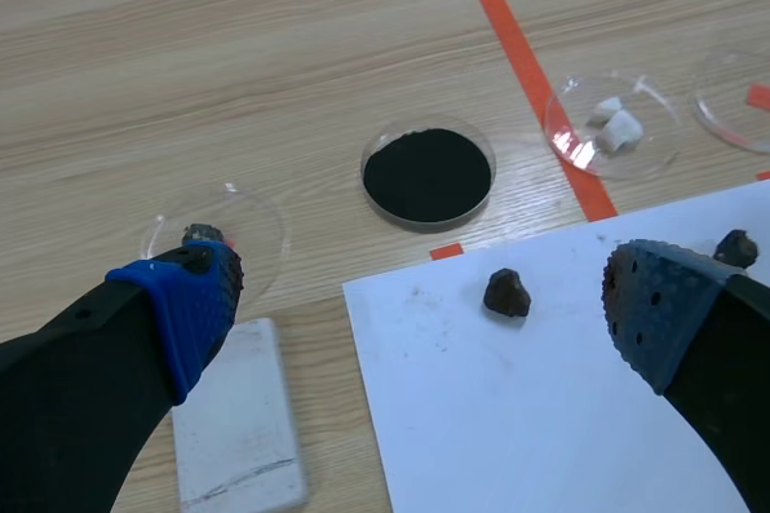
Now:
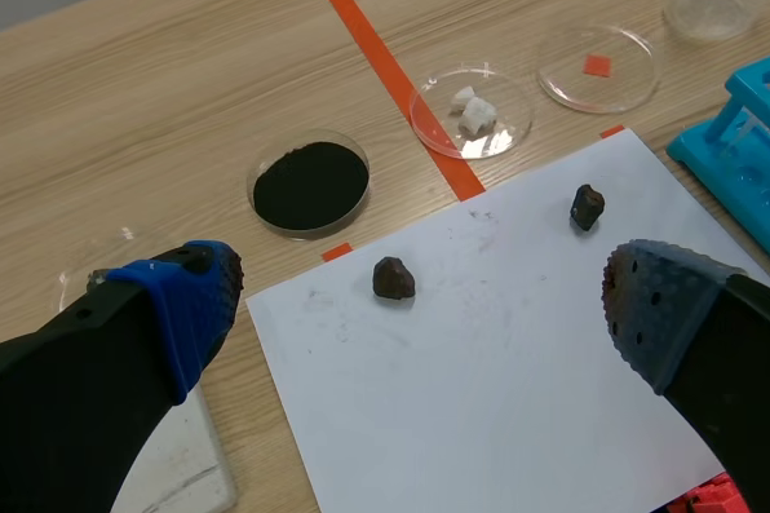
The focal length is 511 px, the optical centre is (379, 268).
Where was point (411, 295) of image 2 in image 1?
[524, 314]
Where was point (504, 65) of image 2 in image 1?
[656, 79]
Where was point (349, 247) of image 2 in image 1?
[460, 249]
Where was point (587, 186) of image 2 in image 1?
[740, 232]
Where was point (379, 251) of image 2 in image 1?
[494, 259]
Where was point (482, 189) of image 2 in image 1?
[614, 212]
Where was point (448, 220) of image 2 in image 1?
[574, 239]
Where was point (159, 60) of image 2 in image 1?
[281, 12]
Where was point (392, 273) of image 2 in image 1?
[510, 288]
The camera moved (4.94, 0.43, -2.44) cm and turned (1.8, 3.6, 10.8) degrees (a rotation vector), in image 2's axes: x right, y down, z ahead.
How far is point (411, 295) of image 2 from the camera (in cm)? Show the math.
Match in image 1: (524, 314)
Lens distortion: small
With the camera's turn undone = (524, 314) rotated by (-1.8, -3.6, -10.8) degrees = (498, 305)
Disparity in x = 498 − 411 = 87 px
Pixels from centre = 498 − 379 = 119 px
Depth = (focal length × move right − pixels from centre × move ahead) ÷ disparity = (511 × 4.94 − 119 × (-2.44)) ÷ 87 = (2524.34 − (-290.36)) ÷ 87 = 2814.7 ÷ 87 = 32.4 cm
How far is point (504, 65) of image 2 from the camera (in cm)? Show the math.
Match in image 1: (656, 79)
Lens distortion: small
With the camera's turn undone = (656, 79) rotated by (-1.8, -3.6, -10.8) degrees = (576, 59)
Disparity in x = 576 − 504 = 72 px
Pixels from centre = 576 − 379 = 197 px
Depth = (focal length × move right − pixels from centre × move ahead) ÷ disparity = (511 × 4.94 − 197 × (-2.44)) ÷ 72 = (2524.34 − (-480.68)) ÷ 72 = 3005.02 ÷ 72 = 41.7 cm
